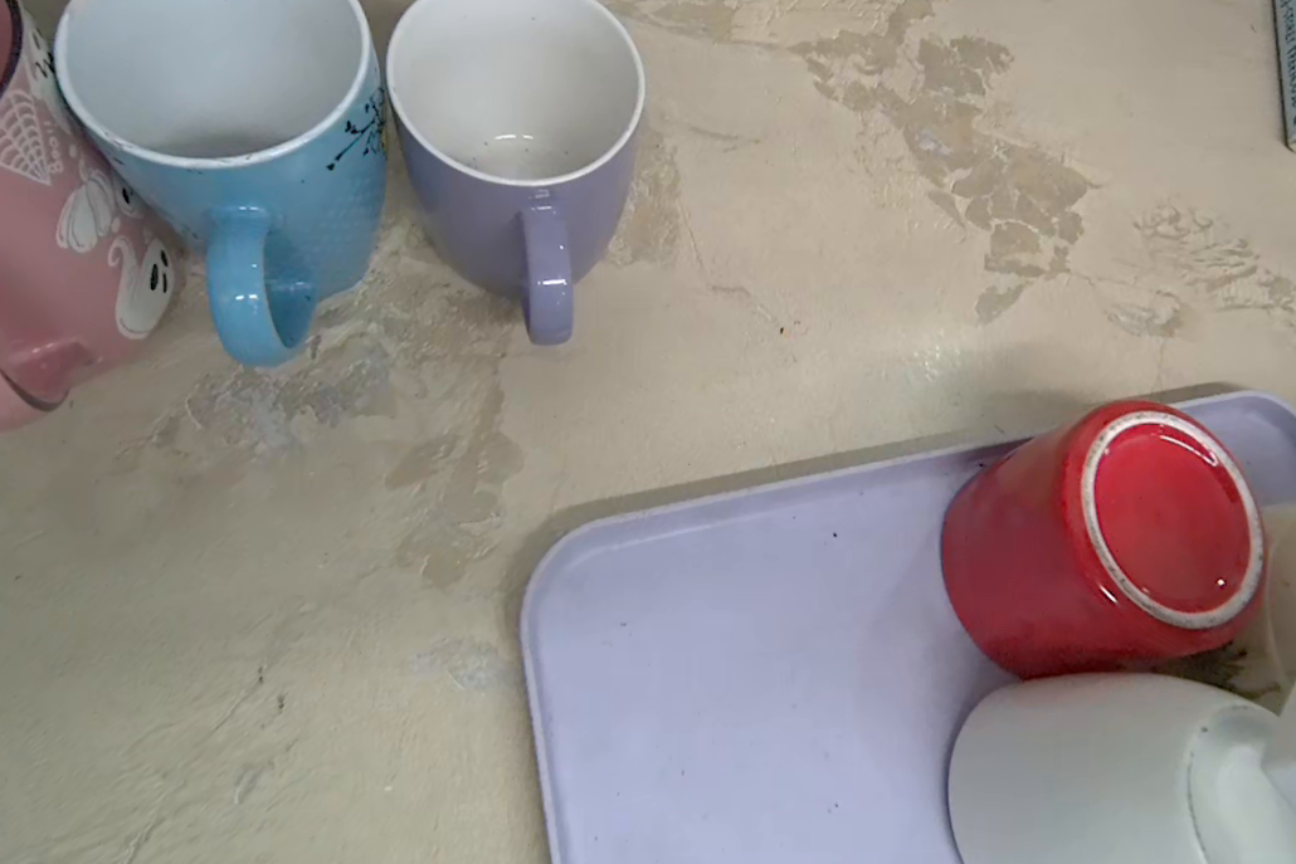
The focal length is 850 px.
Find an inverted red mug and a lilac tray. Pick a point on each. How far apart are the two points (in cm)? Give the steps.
Inverted red mug: pixel (1094, 546), depth ≈ 27.3 cm
Lilac tray: pixel (754, 823), depth ≈ 29.7 cm
Difference across the image ≈ 14.6 cm
Depth difference = 29.7 - 27.3 = 2.4 cm
Straight-line distance = √(difference across the image² + depth difference²) = √(14.6² + 2.4²) = 14.8 cm
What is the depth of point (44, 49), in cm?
23.2
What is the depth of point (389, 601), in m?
0.298
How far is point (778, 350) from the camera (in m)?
0.375
